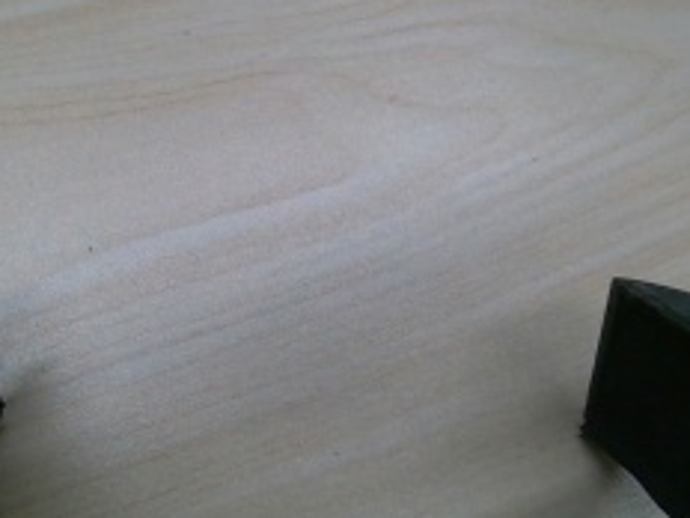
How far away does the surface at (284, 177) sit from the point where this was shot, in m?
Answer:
0.121 metres
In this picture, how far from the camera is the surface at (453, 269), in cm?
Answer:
11.7 centimetres
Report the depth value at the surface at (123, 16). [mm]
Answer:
134 millimetres
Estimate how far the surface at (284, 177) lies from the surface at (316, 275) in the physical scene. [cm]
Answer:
2.1 centimetres
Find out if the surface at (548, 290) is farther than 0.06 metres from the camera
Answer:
yep
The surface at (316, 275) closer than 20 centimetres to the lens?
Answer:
yep
